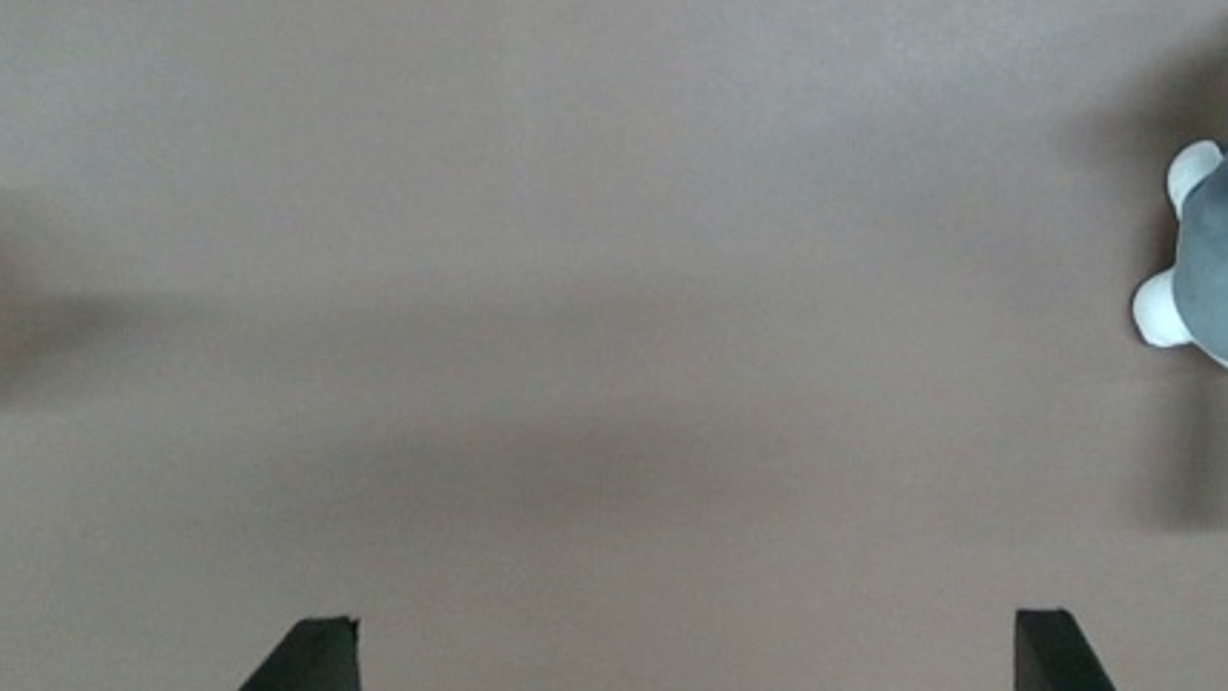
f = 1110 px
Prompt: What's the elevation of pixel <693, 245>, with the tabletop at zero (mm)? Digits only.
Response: 0

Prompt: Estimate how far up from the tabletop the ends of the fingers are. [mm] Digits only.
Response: 441

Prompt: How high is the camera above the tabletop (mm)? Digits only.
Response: 600

